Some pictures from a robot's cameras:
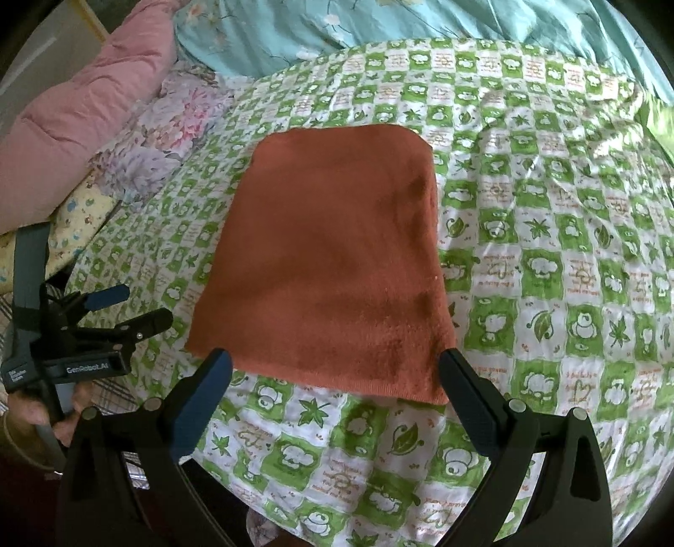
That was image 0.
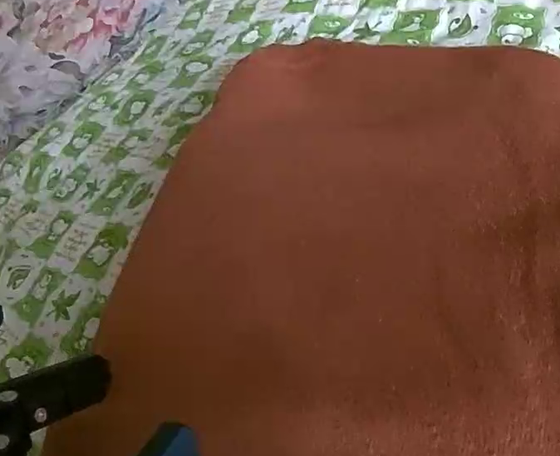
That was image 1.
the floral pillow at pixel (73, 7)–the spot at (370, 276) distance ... 55.2 cm
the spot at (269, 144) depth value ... 26.1 cm
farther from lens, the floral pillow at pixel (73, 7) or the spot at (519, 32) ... The floral pillow at pixel (73, 7)
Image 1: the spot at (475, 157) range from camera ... 20.0 cm
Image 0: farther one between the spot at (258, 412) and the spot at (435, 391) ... The spot at (258, 412)
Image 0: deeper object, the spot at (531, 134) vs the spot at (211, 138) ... The spot at (211, 138)
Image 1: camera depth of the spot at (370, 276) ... 17.9 cm
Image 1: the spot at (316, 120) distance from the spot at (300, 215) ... 7.4 cm
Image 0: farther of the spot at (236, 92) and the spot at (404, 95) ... The spot at (236, 92)
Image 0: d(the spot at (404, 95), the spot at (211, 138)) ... 44.9 cm
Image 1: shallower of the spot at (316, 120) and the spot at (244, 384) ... The spot at (244, 384)
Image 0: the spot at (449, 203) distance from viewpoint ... 24.5 cm
